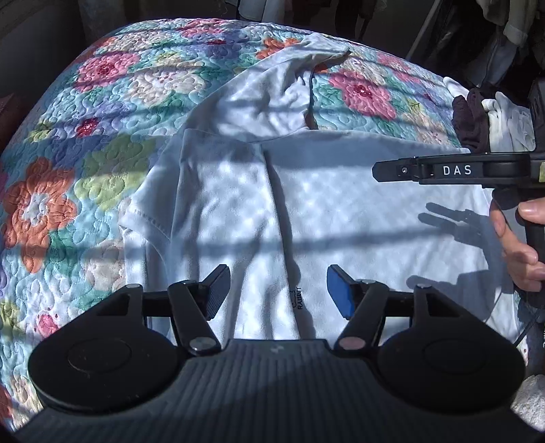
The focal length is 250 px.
I'd like to know the distance between the surface at (68,193) and the surface at (76,190). I need it in cm. Digits only.
Answer: 1.5
Say whether the surface at (76,190) is located less than 10 cm from the camera that shot this.
Answer: no
Give me the depth of the surface at (192,309). I need it in cm. Digits only.
Answer: 7.9
Which of the surface at (126,78) or the surface at (127,156) is the shorter distance from the camera?
Answer: surface at (127,156)
